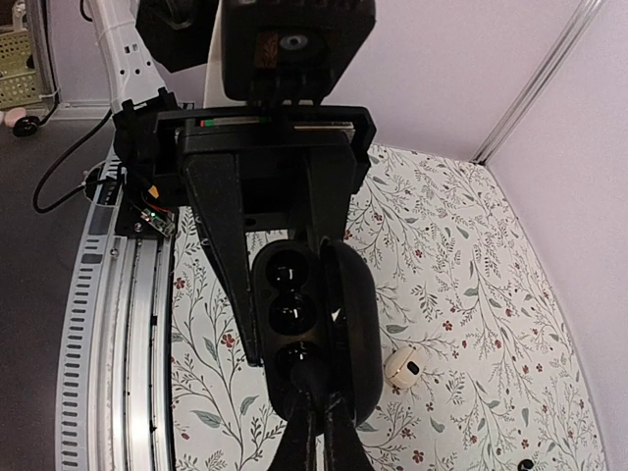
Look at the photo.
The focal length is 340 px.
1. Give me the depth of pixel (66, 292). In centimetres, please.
32.3 centimetres
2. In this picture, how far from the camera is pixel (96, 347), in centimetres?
30.4 centimetres
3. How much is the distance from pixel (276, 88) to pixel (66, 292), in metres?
0.388 metres
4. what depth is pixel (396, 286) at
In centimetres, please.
47.5 centimetres
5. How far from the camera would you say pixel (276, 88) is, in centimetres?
9.3 centimetres
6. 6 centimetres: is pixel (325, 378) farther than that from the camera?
yep
